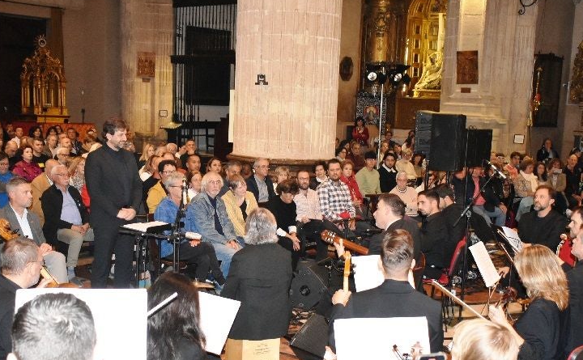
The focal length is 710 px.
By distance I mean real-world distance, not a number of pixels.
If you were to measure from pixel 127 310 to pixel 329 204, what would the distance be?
5.86 m

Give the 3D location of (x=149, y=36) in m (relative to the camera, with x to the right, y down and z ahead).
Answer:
(-3.80, -3.82, 19.11)

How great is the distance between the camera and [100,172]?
6.55 m

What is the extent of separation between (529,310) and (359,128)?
42.3ft

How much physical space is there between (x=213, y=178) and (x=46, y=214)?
1.98 meters

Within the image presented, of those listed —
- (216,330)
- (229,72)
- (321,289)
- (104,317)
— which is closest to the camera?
(104,317)

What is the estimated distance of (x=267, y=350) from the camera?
194 inches

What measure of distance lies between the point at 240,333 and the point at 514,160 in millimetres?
9281

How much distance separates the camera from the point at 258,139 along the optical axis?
9.19 m

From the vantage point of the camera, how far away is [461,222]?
737cm

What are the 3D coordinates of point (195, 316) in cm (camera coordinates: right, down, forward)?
(-42, 60, 308)

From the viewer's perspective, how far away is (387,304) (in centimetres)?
357

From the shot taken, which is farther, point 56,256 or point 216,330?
point 56,256

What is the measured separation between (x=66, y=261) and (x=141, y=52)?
1212cm

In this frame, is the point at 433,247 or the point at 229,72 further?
the point at 229,72

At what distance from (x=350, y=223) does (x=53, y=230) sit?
10.9 ft

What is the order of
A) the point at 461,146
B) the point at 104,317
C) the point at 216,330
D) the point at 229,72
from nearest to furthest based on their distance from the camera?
1. the point at 104,317
2. the point at 216,330
3. the point at 461,146
4. the point at 229,72

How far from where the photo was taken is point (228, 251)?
6898mm

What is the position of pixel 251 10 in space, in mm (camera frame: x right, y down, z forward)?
(-510, -2135, 9099)

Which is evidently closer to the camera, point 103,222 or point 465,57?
point 103,222

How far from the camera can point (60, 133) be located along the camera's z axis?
14.9 metres

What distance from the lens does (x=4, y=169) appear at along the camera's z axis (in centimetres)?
892

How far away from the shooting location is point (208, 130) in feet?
64.7
